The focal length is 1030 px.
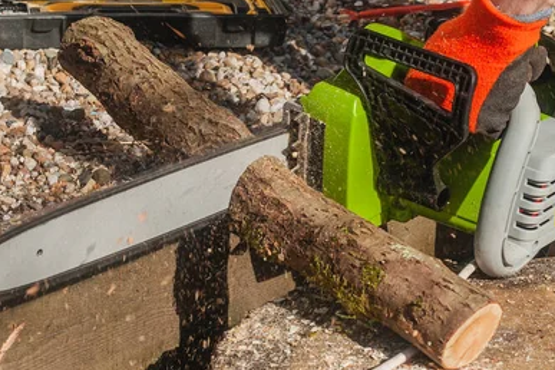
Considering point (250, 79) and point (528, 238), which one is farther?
point (250, 79)

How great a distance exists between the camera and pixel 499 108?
2.21 m

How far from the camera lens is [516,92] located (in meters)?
2.22

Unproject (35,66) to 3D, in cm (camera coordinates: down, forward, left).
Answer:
(-45, 391, 92)

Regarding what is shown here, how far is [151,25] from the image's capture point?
4052 millimetres

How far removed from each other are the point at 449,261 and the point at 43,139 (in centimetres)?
150

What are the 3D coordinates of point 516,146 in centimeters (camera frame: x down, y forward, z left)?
(-8, 225, -52)

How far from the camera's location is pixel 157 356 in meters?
2.73

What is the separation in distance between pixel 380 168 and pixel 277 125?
0.29 metres

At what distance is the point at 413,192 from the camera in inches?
92.5

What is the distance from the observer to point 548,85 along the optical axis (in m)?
2.72

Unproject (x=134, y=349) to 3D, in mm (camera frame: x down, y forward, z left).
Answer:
(425, 2670, 371)

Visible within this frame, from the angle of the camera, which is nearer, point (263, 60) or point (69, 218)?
point (69, 218)

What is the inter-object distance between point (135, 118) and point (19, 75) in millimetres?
1056

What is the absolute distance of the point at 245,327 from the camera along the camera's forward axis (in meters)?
2.35

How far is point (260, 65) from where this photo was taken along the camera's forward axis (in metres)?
4.12

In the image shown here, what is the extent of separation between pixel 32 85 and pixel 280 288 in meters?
1.46

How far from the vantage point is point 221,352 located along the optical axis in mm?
2278

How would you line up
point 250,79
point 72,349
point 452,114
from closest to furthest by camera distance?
point 452,114 → point 72,349 → point 250,79

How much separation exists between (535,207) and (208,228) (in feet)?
2.62

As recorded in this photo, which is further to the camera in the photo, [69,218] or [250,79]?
[250,79]

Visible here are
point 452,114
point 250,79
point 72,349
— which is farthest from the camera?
point 250,79

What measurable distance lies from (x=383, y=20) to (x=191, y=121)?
1934 millimetres
